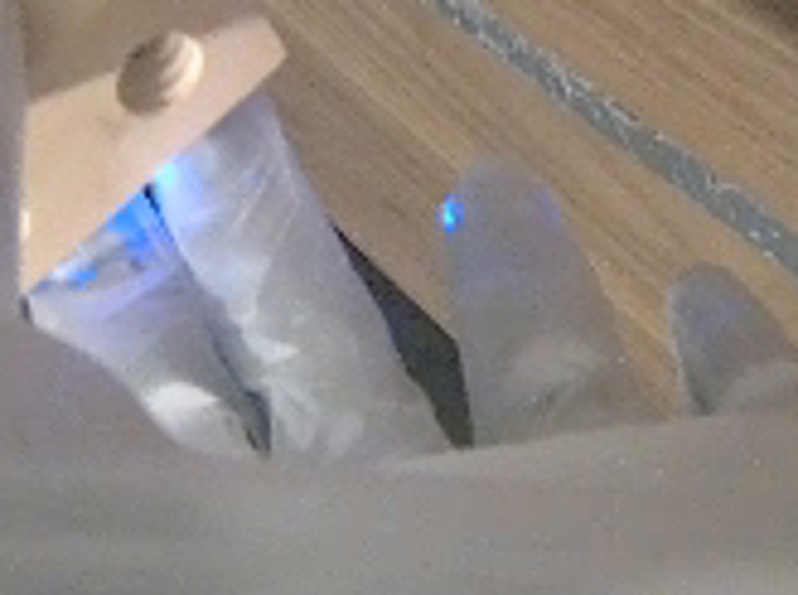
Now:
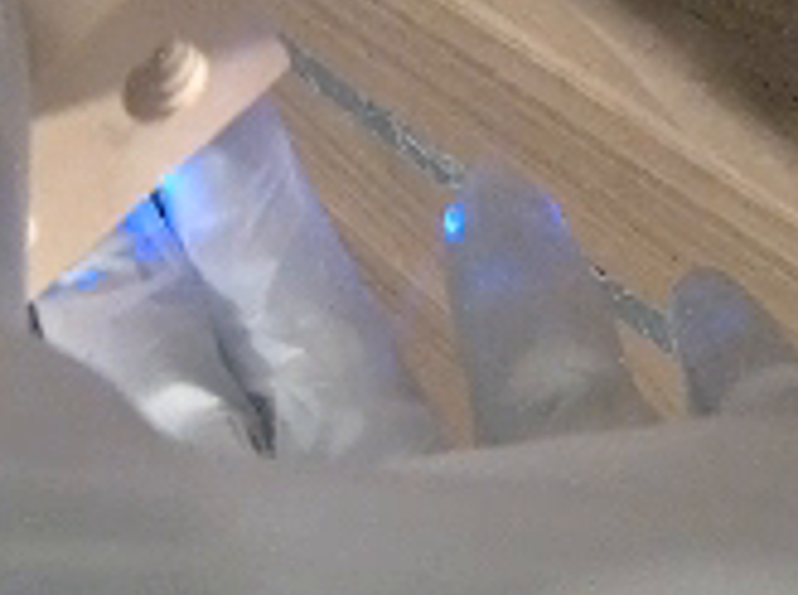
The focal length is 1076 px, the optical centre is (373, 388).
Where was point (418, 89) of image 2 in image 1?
out of view
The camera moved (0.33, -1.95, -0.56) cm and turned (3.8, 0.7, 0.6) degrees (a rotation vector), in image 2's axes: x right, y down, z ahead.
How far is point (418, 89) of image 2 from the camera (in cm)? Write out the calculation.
Same point in image 1: out of view, so can't triangulate
Depth by eye ~ 33.9 cm
